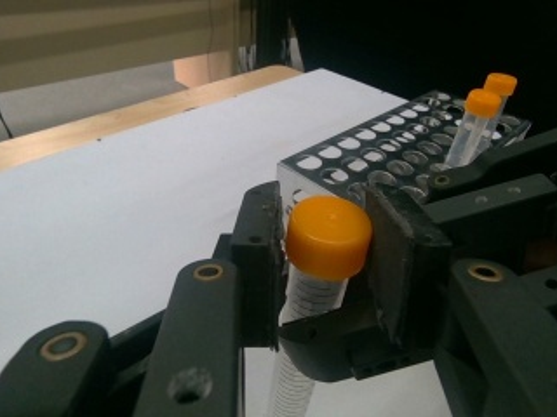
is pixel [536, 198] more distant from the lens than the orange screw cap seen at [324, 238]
yes
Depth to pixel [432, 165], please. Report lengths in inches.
11.0 inches.
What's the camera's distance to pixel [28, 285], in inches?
10.4 inches or so.
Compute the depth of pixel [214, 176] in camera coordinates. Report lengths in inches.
Roughly 15.1 inches.
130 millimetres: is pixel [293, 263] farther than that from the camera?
no
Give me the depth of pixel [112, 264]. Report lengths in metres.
Looks like 0.285 metres.
